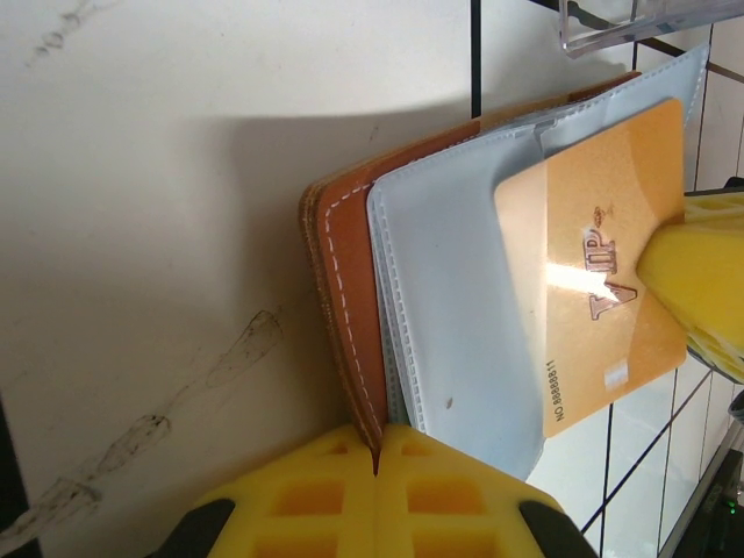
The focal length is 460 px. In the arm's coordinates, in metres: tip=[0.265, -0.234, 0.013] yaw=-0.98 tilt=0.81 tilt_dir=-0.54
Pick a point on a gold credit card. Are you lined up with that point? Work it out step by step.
Gold credit card: at (593, 291)
Spot straight below the gripper: (358, 439)
Gap right in the picture ≈ 0.067 m
Gap up in the picture ≈ 0.028 m
Picture right, in the arm's axes = (cos(yaw), sin(yaw)) = (cos(-0.98), sin(-0.98)) = (0.557, -0.830)
Picture up, in the arm's axes = (-sin(yaw), cos(yaw)) = (0.830, 0.557)
Move = gap right * picture right + gap up * picture up = 0.067 * (0.557, -0.830) + 0.028 * (0.830, 0.557) = (0.061, -0.040) m
Target = tip + move = (0.265, -0.234) + (0.061, -0.040) = (0.326, -0.274) m
Distance to move = sqrt(0.061^2 + (-0.040)^2) = 0.073 m
Lined up (within 0.02 m)? 0.073 >= 0.02, so no
